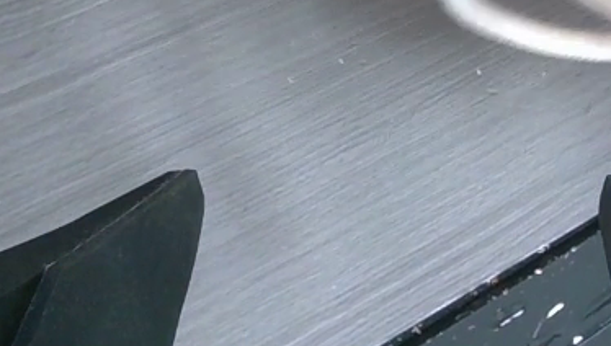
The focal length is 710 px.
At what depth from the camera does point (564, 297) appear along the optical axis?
0.477 metres

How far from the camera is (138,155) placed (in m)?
0.428

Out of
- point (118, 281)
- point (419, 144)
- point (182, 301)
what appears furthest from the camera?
point (419, 144)

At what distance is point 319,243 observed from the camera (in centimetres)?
44.8

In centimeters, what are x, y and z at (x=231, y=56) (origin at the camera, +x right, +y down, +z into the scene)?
(-4.4, -7.2, 43.6)

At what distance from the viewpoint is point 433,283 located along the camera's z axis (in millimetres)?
461

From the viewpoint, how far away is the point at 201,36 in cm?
43.3

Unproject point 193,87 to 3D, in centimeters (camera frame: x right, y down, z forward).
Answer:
(-6.5, -5.2, 43.3)

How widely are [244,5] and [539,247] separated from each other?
25.4cm

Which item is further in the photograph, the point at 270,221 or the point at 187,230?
the point at 270,221

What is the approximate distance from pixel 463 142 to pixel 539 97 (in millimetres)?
67

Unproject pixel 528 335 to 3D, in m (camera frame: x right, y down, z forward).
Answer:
(0.151, 0.110, 0.472)

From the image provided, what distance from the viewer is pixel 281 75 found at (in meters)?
0.442

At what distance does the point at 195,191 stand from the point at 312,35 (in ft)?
1.002

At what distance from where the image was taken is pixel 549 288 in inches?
18.72

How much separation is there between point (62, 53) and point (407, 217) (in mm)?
229

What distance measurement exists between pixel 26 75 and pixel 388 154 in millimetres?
215

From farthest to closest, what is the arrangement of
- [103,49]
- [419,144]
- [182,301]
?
[419,144] > [103,49] > [182,301]

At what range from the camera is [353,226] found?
0.451 metres

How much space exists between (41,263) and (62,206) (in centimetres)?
33.6

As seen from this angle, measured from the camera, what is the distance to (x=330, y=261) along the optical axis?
44.9 cm

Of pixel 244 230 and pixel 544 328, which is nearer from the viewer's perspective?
pixel 244 230

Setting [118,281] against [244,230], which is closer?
[118,281]
